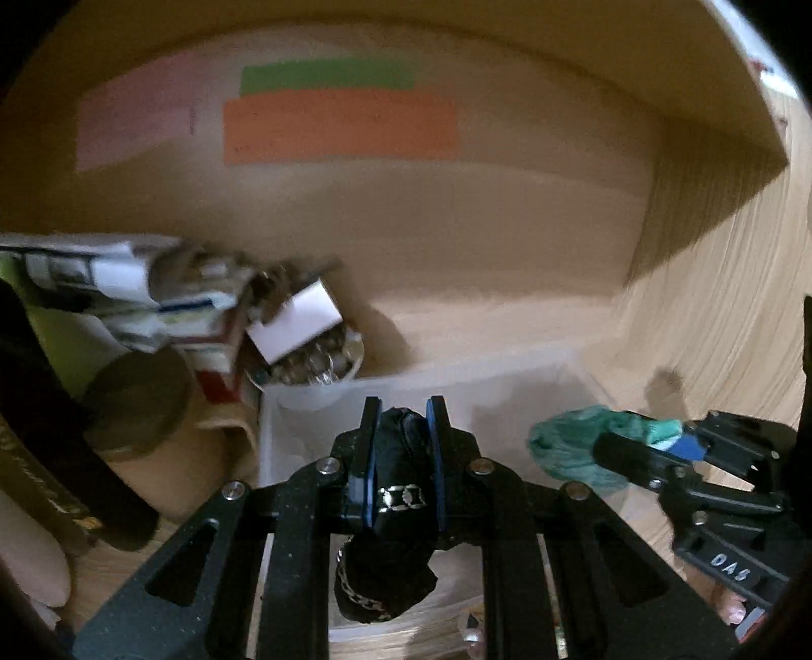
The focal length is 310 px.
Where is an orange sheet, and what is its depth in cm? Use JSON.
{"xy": [340, 127], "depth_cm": 21.4}
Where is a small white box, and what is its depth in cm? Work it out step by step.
Position in the image: (297, 325)
Endpoints: (283, 305), (306, 343)
Apparent size = √((306 - 283)² + (343 - 305)²) = 44 px
Actual size ≈ 3.4 cm
Distance from the camera = focal length × actual size / apparent size = 310 × 3.4 / 44 = 24.0 cm
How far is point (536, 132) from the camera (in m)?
0.250
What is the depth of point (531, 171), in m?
0.276
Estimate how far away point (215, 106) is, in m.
0.169
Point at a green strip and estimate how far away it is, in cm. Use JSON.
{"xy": [328, 76], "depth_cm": 18.4}
